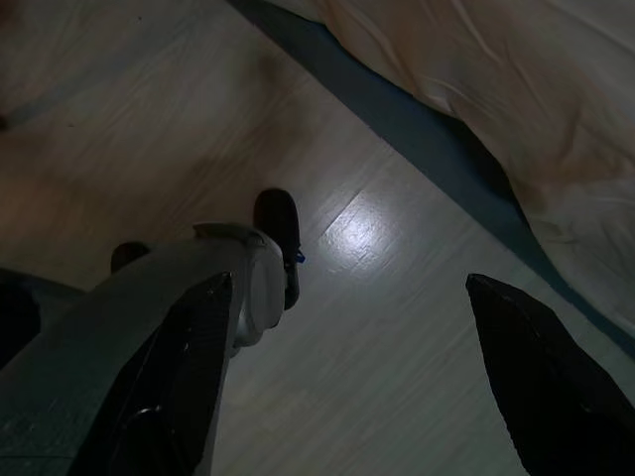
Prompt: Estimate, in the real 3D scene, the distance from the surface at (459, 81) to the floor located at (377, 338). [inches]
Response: It comes to 17.9in.

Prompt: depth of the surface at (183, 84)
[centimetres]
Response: 59.8cm or so.

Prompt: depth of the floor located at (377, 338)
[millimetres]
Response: Looks like 677mm.

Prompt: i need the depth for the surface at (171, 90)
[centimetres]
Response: I'd estimate 59.8cm.

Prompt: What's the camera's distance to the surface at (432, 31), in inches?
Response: That's 12.5in.

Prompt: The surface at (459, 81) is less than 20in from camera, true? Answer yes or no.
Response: yes

